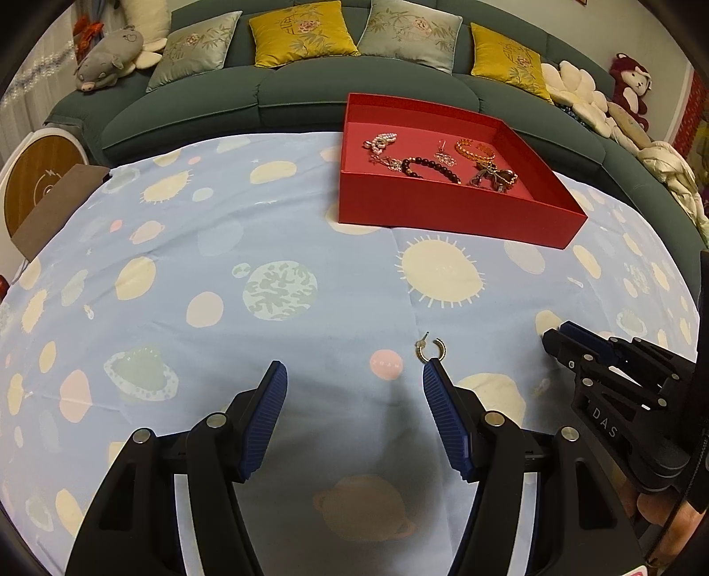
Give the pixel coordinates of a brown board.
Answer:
(58, 208)

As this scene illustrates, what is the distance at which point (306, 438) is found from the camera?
130 mm

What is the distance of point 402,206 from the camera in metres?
0.200

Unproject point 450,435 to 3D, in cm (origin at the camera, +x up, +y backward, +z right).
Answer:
(-4.6, -8.0, 3.1)

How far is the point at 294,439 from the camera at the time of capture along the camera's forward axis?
0.422ft

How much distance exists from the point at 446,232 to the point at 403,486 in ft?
0.634

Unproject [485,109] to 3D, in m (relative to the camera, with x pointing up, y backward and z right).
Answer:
(0.614, -0.668, 0.422)

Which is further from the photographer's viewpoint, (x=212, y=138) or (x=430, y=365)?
(x=212, y=138)

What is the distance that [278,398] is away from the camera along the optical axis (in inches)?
4.09

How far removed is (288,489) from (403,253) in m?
0.174

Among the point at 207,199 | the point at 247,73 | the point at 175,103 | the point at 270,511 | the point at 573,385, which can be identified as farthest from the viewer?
the point at 247,73

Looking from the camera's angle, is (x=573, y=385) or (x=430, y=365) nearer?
(x=430, y=365)

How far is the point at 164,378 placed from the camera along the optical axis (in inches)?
5.43

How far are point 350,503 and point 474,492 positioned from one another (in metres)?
0.069

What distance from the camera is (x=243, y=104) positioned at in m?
0.630

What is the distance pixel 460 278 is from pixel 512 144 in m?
0.271

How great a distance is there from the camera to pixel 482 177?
282 mm

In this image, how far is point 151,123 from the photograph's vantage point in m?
0.592
